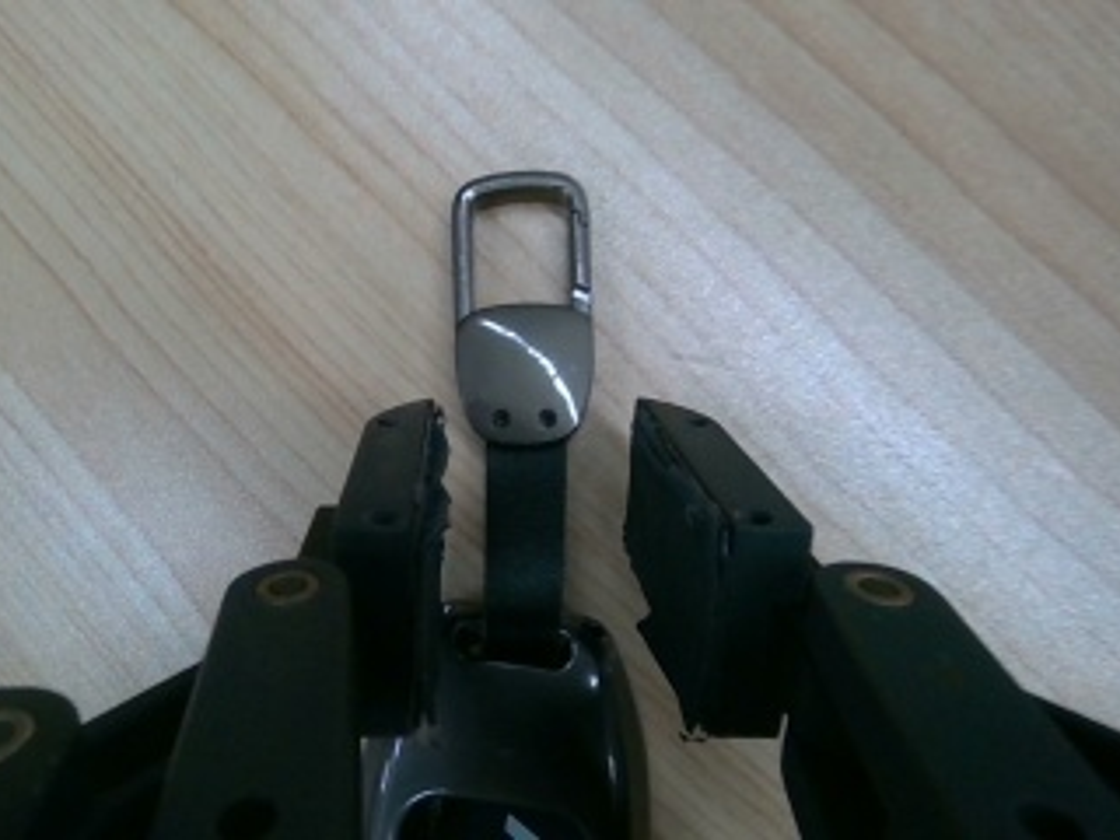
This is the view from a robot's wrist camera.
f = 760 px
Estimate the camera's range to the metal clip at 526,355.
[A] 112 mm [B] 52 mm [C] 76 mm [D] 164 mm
A
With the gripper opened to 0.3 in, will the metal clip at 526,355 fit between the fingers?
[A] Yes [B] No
B
